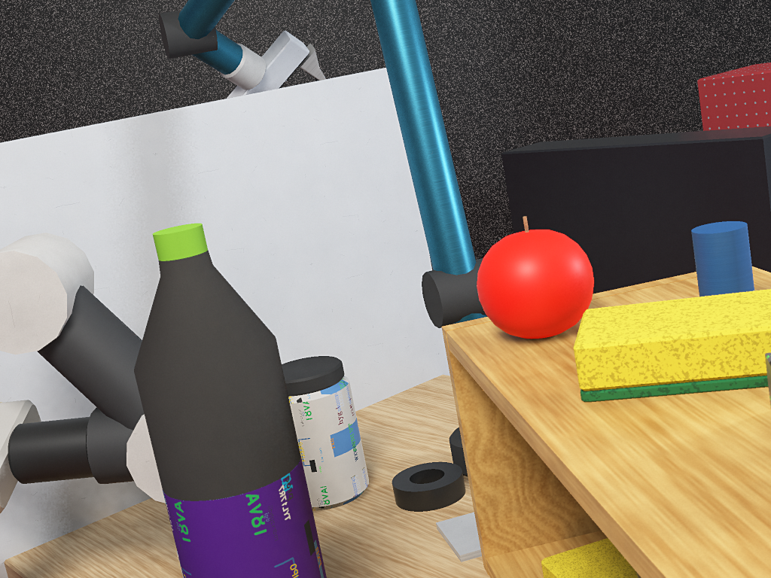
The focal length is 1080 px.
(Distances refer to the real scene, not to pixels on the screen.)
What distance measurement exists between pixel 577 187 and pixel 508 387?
1.59 meters

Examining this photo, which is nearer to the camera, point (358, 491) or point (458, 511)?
point (458, 511)

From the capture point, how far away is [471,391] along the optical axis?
30.62 inches

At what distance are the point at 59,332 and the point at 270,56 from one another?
24.23 inches

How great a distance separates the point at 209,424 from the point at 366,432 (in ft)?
1.81

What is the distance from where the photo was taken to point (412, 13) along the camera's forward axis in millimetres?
954

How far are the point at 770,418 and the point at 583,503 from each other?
103 millimetres

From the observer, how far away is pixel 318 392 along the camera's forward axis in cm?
95.8

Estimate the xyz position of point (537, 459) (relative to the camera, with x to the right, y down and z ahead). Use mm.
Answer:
(113, 126, 795)

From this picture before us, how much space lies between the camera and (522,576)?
0.77m

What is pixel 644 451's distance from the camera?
49.6 cm

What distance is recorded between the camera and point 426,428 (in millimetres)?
1141

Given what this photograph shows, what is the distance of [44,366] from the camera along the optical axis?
39.91 inches

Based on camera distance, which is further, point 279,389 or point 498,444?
point 498,444

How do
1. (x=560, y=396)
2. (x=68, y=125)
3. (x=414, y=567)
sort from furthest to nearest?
(x=68, y=125) → (x=414, y=567) → (x=560, y=396)

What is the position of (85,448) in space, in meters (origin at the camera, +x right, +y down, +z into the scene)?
(-0.230, 0.122, 0.824)

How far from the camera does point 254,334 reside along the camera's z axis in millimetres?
640
